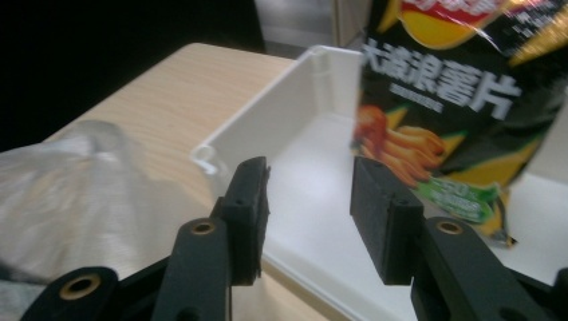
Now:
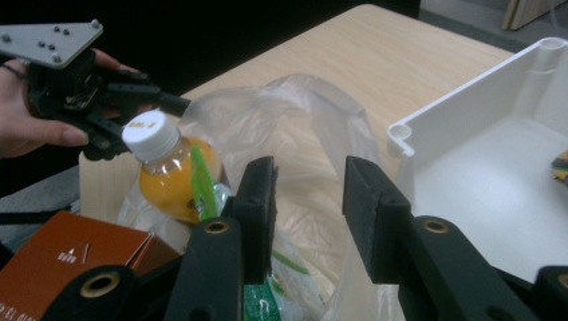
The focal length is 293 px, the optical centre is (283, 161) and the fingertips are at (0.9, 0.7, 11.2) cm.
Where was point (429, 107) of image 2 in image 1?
[227, 124]
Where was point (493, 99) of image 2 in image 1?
[293, 103]
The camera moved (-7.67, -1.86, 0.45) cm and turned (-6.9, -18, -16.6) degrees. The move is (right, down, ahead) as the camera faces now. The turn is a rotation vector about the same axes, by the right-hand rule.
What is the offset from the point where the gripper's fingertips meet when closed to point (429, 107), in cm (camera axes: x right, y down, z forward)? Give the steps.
Same point in image 1: (227, 124)
Lens distortion: small
Corrected for the turn = (227, 124) rotated by (6.9, 18, 16.6) degrees = (337, 86)
Disparity in x = 337 - 429 = -92 px
Pixels from centre = 337 - 283 = 54 px
Depth = (focal length × move right - pixels from centre × move ahead) / disparity = (293 × (-7.67) - 54 × 0.45) / (-92) = (-2247.31 - 24.3) / (-92) = -2271.61 / (-92) = 24.7 cm
Right of the camera = (x - centre x) × depth / focal length = (429 - 283) × 24.7 / 293 = 12.3 cm
Down from the camera = (y - centre y) × depth / focal length = (107 - 161) × 24.7 / 293 = -4.6 cm
Offset = (right, down, depth) - fingertips = (12.3, -4.6, 24.7) - (0.9, 0.7, 11.2) = (11.4, -5.3, 13.5) cm
Is that point where the fingertips would close? no
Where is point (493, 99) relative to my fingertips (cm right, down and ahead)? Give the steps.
Same point in image 1: (293, 103)
Lens distortion: small
Corrected for the turn = (293, 103) rotated by (6.9, 18, 16.6) degrees = (414, 80)
Disparity in x = 414 - 493 = -79 px
Pixels from centre = 414 - 283 = 131 px
Depth = (focal length × move right - pixels from centre × move ahead) / disparity = (293 × (-7.67) - 131 × 0.45) / (-79) = (-2247.31 - 58.95) / (-79) = -2306.26 / (-79) = 29.2 cm
Right of the camera ≈ 21.2 cm
Down from the camera ≈ -6.2 cm
Offset = (right, down, depth) - fingertips = (21.2, -6.2, 29.2) - (0.9, 0.7, 11.2) = (20.3, -6.9, 18.0) cm
Is that point where the fingertips would close? no
